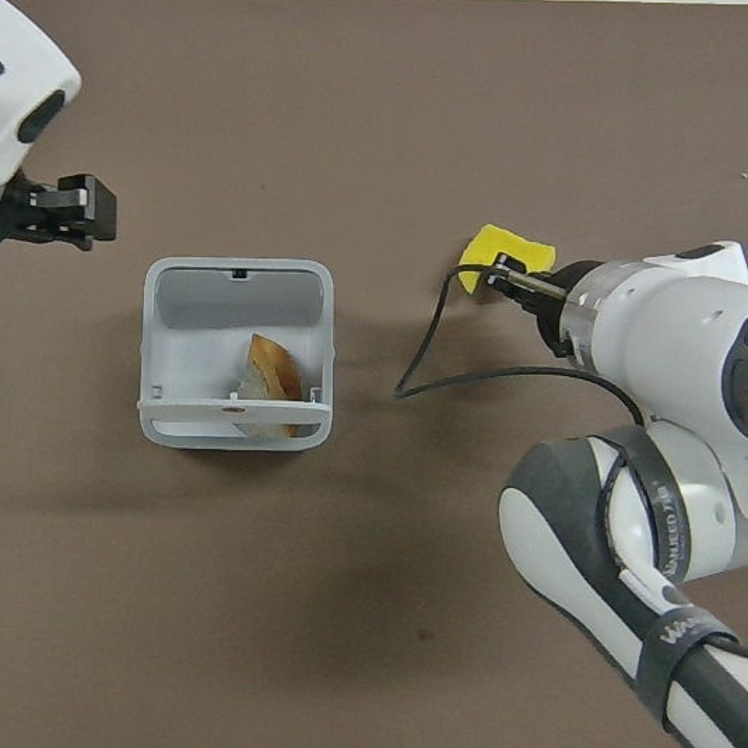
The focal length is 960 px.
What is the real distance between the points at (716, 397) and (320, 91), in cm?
53.7
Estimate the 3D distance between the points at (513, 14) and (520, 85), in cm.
7.2
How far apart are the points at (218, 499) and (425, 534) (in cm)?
18.9
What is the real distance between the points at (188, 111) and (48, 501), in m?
0.390
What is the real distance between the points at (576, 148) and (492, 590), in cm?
42.4
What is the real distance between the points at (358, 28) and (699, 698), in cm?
68.6
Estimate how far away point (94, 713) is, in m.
0.839
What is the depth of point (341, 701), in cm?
84.4
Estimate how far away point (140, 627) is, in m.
0.849
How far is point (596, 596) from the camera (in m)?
0.521
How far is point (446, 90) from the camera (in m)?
0.925
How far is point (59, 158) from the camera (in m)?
0.904
